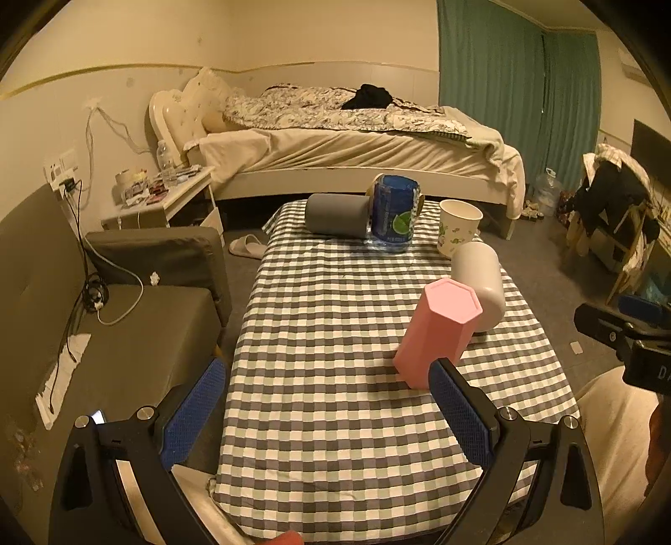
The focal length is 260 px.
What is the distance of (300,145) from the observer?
1147 millimetres

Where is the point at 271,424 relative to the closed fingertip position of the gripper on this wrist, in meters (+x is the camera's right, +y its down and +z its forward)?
(-0.049, 0.089, 0.076)

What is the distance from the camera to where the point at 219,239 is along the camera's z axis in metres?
0.672

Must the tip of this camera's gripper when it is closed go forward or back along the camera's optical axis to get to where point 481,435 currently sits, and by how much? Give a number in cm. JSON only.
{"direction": "back", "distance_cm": 7.1}

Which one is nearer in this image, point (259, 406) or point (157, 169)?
point (259, 406)

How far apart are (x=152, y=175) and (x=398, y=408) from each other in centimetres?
152.1

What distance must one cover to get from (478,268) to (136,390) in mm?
666

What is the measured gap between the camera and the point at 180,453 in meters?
0.062

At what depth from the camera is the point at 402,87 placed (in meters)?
1.998

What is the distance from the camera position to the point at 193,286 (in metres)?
0.689

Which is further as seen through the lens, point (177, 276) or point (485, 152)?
point (485, 152)

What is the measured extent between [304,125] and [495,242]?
4.411 ft

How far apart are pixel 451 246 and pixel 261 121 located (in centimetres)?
136.2

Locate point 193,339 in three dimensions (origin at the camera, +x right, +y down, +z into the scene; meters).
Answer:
(-0.331, 0.131, 0.578)

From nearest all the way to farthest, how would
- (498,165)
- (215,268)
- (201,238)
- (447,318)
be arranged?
(447,318) < (201,238) < (215,268) < (498,165)

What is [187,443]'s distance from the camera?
6.8 cm

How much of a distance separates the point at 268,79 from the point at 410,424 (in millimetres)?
2942

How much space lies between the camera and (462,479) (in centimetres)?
15.3

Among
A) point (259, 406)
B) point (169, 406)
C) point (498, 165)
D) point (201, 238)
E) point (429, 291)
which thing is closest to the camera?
point (169, 406)

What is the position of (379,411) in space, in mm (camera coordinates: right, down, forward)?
(50, 115, 215)

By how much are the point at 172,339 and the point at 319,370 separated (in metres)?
0.462

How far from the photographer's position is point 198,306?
0.631 m

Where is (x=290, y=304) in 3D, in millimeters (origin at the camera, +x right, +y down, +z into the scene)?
(-43, 22, 320)

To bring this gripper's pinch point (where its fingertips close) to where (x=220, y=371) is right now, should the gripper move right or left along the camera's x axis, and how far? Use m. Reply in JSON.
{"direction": "left", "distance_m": 0.046}

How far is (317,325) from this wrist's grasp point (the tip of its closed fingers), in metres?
0.164

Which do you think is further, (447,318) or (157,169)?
(157,169)

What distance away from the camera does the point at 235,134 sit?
3.767ft
